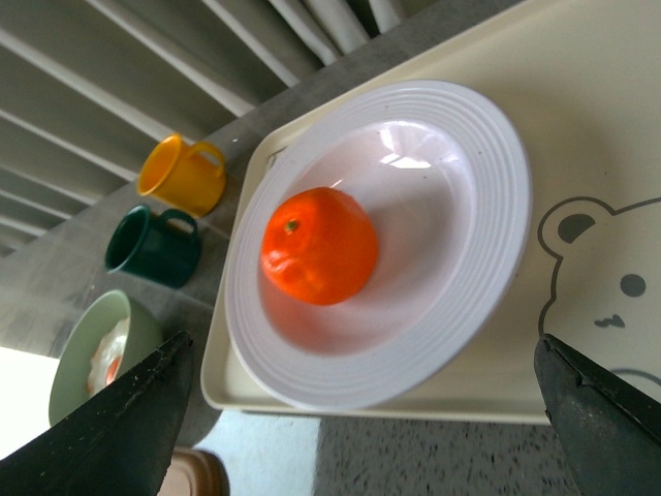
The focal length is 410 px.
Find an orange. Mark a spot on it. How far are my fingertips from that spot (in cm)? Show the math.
Where the fingertips would meet: pixel (362, 345), depth ≈ 10.0 cm
Orange: pixel (320, 245), depth ≈ 23.5 cm
Ahead = object depth - fingertip depth = 23.5 - 10.0 = 13.5 cm
Right of the fingertips ≈ -1.4 cm
Down from the fingertips ≈ -2.7 cm
Total distance = √(ahead² + right² + down²) = √(13.5² + (-1.4)² + (-2.7)²) = 13.8 cm
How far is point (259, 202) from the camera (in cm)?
33.4
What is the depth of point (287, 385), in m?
0.236
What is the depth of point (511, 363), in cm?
19.6
